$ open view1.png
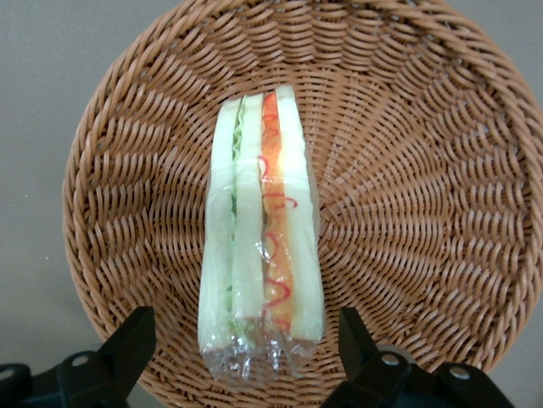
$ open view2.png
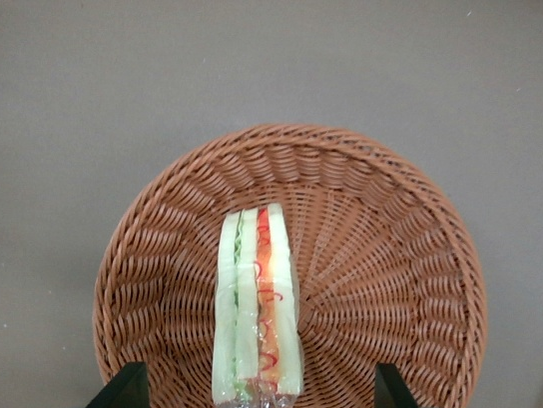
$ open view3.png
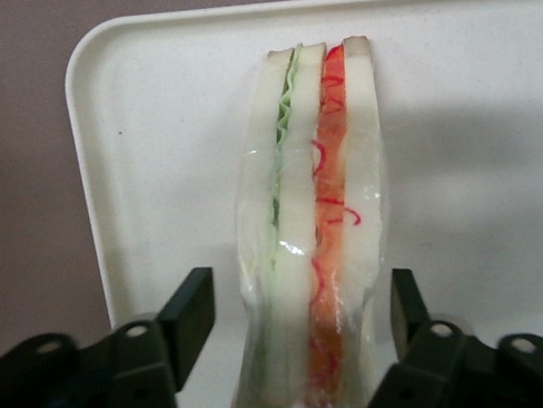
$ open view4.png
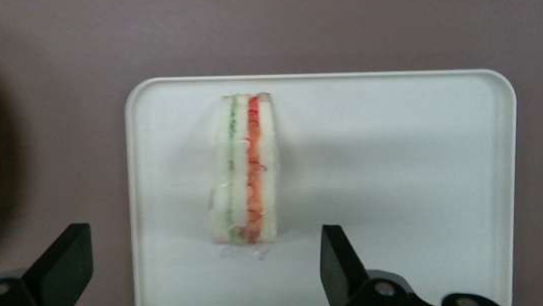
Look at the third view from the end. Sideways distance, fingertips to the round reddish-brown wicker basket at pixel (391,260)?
My estimate is 0.097 m to the right.
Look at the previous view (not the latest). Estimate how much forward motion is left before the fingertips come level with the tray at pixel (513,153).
About 0.048 m along the axis.
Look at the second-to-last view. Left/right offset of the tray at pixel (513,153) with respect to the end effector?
0.097 m to the right, roughly.
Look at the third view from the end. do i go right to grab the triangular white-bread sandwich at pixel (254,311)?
no
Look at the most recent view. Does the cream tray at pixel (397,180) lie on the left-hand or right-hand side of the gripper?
I'm going with right.
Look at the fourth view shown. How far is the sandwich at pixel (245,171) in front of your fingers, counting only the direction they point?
Roughly 0.157 m.
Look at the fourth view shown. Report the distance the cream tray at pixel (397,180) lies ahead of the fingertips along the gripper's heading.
Roughly 0.222 m.
